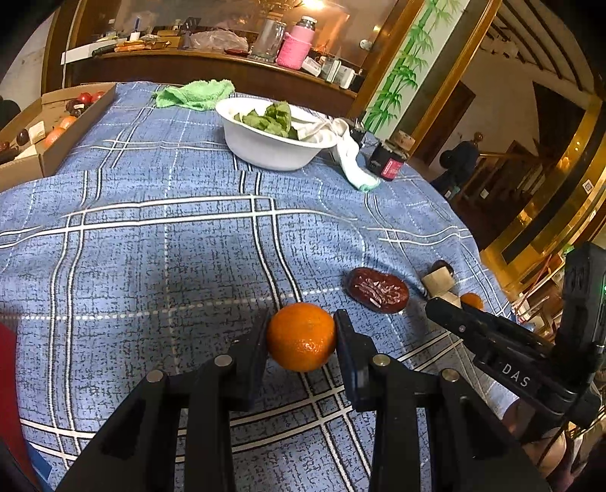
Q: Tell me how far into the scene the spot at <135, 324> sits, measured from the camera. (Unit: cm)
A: 10.2 centimeters from the camera.
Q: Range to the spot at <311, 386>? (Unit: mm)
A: About 122 millimeters from the camera.
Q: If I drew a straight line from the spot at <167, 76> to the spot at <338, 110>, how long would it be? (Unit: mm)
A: I get 560 millimeters.
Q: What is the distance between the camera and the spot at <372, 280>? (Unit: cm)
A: The spot at <372, 280> sits about 16.4 centimeters away.
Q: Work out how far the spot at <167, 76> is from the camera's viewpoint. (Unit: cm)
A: I'd estimate 46.0 centimeters.
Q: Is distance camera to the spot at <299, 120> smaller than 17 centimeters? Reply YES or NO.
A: NO
